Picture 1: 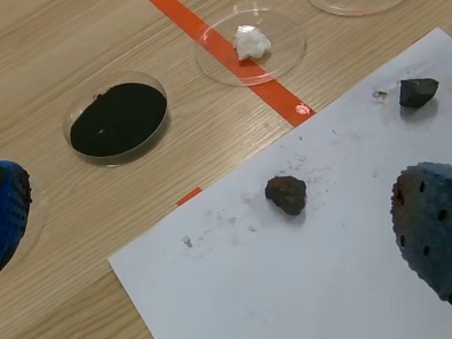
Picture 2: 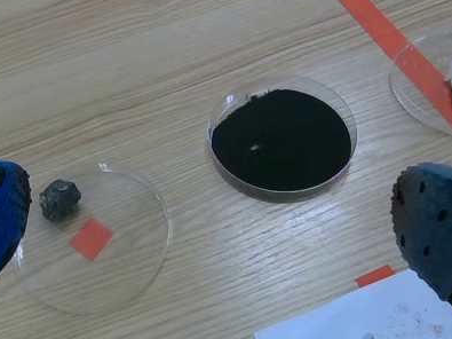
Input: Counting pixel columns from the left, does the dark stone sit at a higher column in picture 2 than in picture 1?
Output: no
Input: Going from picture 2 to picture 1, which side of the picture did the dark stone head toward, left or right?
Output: right
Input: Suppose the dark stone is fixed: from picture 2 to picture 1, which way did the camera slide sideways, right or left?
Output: left
